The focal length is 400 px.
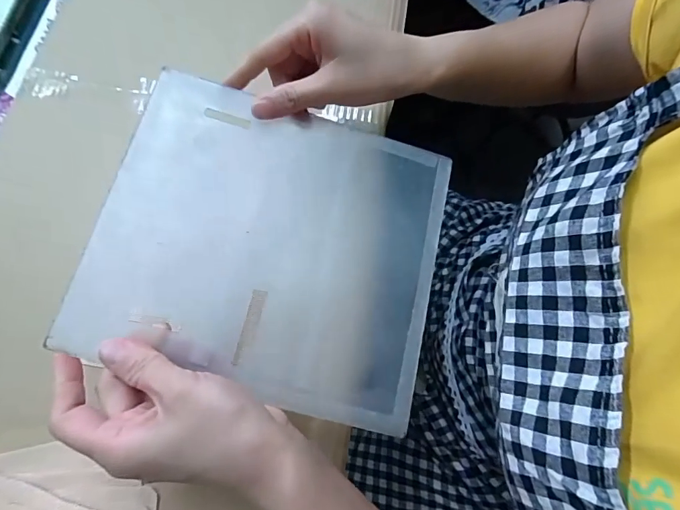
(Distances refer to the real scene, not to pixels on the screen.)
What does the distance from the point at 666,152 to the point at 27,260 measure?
42.7 cm

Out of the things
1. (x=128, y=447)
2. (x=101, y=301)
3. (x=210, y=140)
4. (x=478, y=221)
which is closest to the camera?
(x=128, y=447)

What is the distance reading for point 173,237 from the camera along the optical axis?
0.244 metres

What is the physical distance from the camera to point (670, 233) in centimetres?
18.9

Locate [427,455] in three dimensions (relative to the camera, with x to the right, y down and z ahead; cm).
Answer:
(9.6, 22.4, 45.0)

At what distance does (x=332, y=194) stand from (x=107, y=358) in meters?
0.171

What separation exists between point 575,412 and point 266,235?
0.636 feet

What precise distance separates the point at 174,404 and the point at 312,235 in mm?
131

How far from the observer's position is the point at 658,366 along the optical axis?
0.600 feet

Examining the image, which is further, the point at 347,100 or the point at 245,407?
the point at 347,100

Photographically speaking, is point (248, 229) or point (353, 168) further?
point (353, 168)

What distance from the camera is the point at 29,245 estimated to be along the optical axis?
0.315 m

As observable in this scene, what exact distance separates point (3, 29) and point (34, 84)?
2.96 inches

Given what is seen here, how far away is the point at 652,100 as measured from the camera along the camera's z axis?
208 mm

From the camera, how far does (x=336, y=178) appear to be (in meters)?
0.282

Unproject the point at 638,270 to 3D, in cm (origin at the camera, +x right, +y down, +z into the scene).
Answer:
(14.0, 0.7, 19.6)

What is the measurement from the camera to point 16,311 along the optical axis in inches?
11.68

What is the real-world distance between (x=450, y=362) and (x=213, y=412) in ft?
0.907

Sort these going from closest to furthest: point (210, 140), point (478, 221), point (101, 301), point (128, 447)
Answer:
1. point (128, 447)
2. point (101, 301)
3. point (210, 140)
4. point (478, 221)

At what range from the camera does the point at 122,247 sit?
0.775 ft

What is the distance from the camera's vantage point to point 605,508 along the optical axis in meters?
0.173

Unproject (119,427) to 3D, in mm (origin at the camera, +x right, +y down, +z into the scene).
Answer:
(-110, 86, 193)
